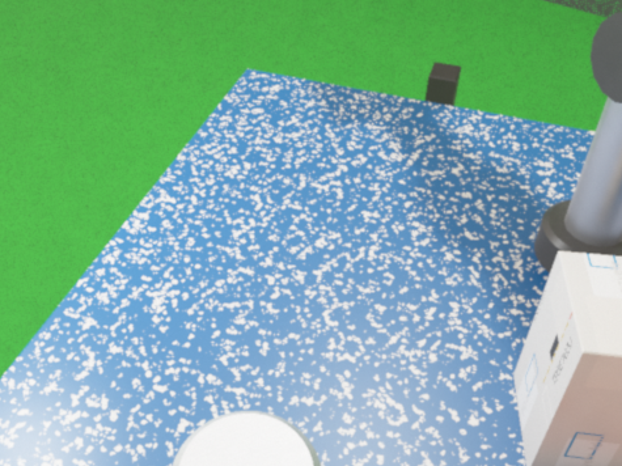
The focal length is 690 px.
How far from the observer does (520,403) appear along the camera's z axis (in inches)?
18.17

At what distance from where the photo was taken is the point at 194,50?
7.600 ft

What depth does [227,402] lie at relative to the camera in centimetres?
46.2

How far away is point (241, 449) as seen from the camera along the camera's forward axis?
0.305 meters

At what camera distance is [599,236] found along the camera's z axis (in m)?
0.524

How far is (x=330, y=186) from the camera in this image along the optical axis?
62.9 centimetres

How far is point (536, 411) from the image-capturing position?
0.424 meters

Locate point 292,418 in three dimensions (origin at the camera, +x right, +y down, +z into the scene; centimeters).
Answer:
(-1.3, 12.1, 45.6)

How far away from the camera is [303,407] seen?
462 mm

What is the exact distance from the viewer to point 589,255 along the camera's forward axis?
0.400 m

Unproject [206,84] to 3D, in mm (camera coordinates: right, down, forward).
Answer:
(-334, -474, 2157)
